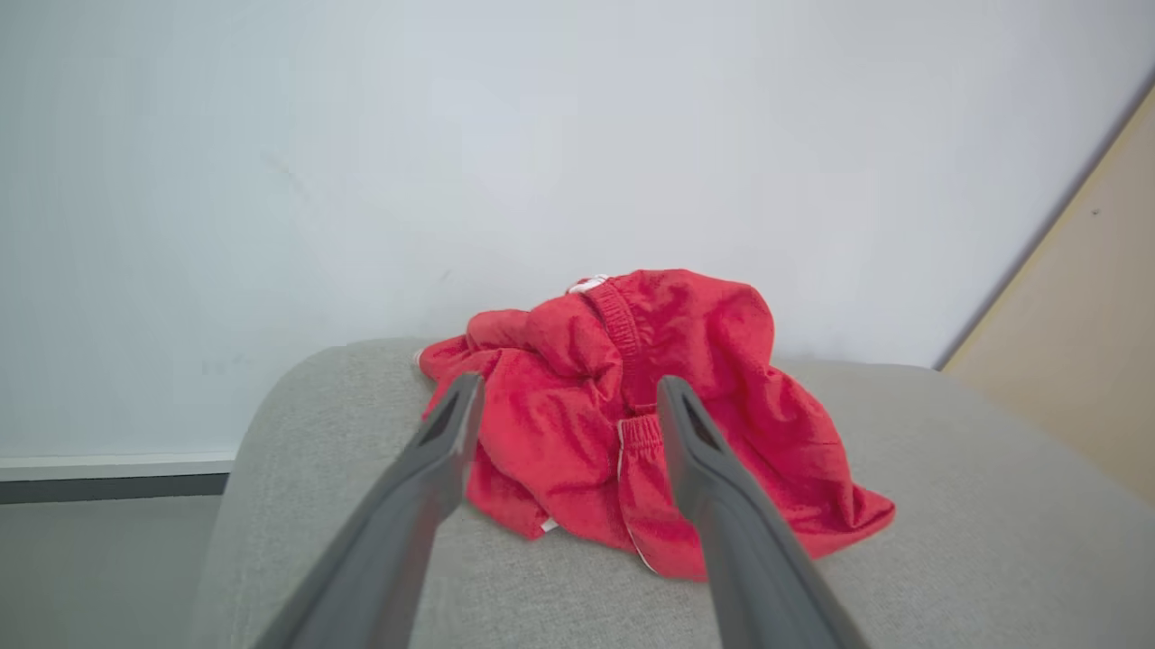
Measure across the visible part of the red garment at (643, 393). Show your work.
Real span ≈ 17.3 cm
Edges: (612, 277), (694, 579)
Span in the image = √((694 - 612)² + (579 - 277)²) = 313 px
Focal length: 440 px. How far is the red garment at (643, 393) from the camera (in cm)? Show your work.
Depth = focal length · real span / span in the image = 440 · 17.3 / 313 = 24.3 cm
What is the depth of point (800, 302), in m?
0.747
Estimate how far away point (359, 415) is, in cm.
30.1
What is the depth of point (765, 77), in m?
0.506
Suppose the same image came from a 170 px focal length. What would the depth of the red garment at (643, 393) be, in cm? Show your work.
Depth = focal length · real span / span in the image = 170 · 17.3 / 313 = 9.4 cm
